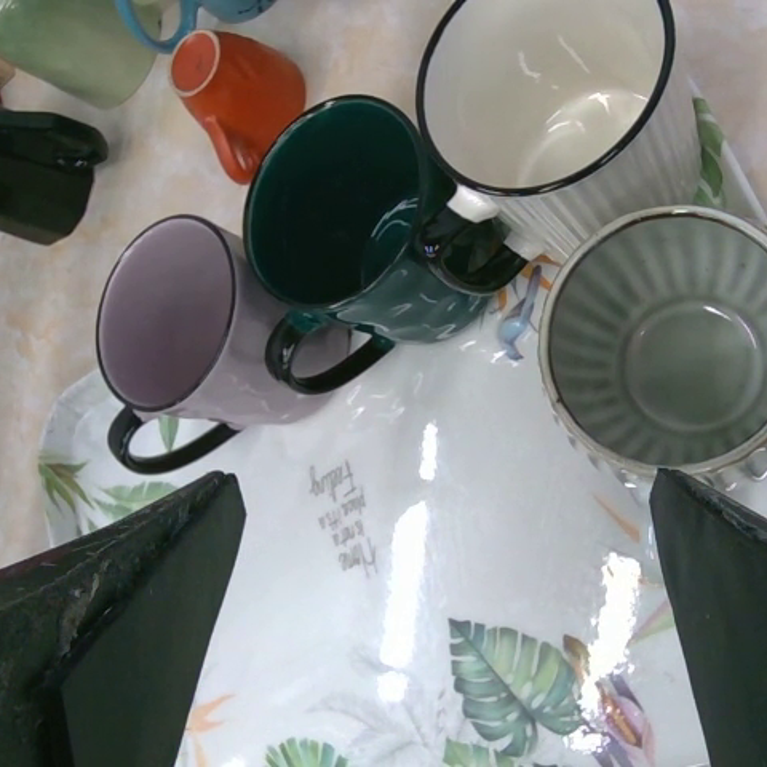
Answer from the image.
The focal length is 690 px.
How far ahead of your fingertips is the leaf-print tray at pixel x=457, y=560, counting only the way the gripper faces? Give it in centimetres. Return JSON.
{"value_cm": 6.7}
